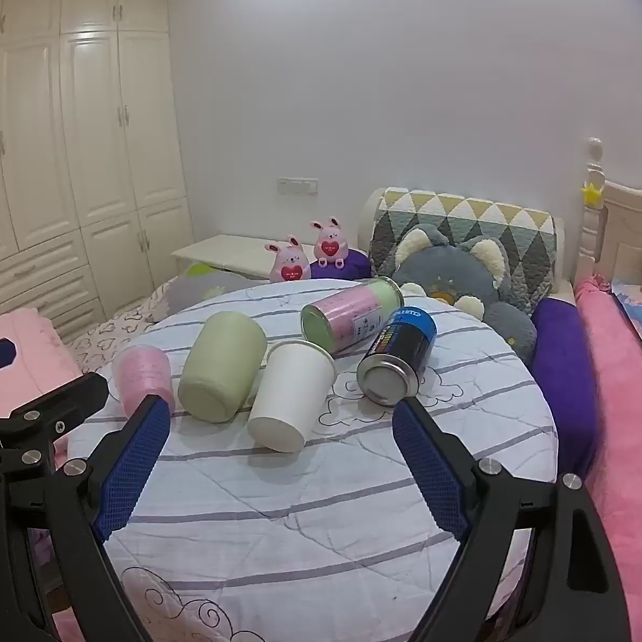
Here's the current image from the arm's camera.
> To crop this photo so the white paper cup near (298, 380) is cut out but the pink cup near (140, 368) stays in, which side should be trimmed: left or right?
right
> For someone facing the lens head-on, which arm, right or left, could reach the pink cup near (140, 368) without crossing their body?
right
